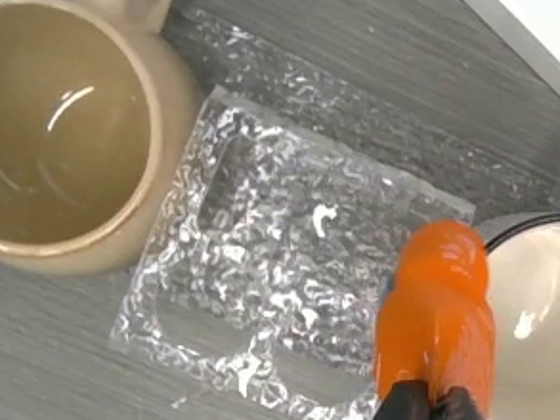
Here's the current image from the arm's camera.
Q1. How far into the scene is point (545,94), counting from the camera? Answer in metres. Return JSON.
A1. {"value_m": 0.369}

Q2. distance camera point (92,386)
Answer in metres. Return JSON.
A2. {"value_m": 0.390}

Q3. Point (165,193) and point (547,384): which of them is farther from the lens? Return JSON.
A3. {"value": "point (547,384)"}

Q4. What's the depth to point (4,346)? Answer in metres. Return JSON.
A4. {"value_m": 0.394}

Q5. Point (146,302) is it farther from camera than point (281,37)? Return JSON.
A5. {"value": false}

